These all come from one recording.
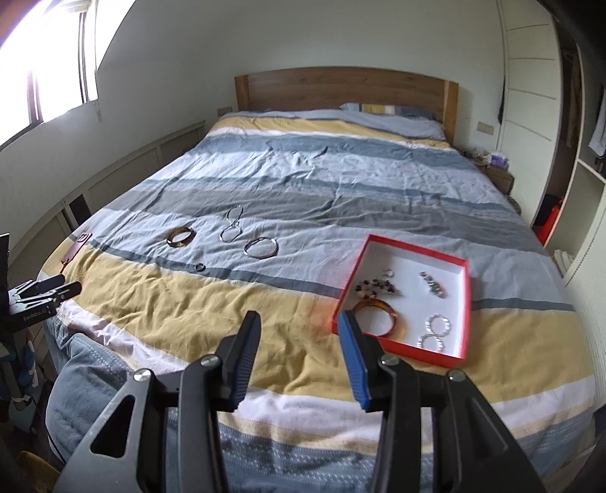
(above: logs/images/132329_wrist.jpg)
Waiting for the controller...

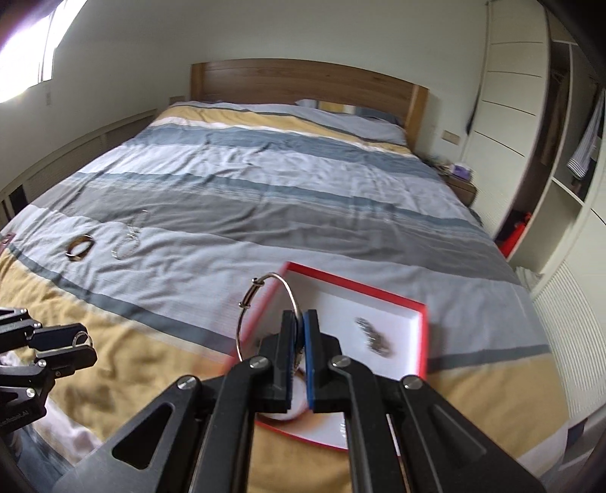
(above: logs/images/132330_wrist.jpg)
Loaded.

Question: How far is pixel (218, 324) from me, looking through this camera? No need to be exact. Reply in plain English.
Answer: Relative to the camera, pixel (218, 324) sits at a depth of 278 mm.

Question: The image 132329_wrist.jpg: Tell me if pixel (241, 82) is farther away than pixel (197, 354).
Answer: Yes.

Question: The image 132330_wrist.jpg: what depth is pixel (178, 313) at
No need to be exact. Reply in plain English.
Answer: Pixel (178, 313) has a depth from the camera of 276 mm.

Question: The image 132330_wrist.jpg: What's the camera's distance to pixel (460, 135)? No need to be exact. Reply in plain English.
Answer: In camera coordinates, pixel (460, 135) has a depth of 1430 mm.

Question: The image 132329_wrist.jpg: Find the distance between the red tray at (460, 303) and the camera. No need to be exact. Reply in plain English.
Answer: Looking through the camera, the red tray at (460, 303) is about 331 mm away.

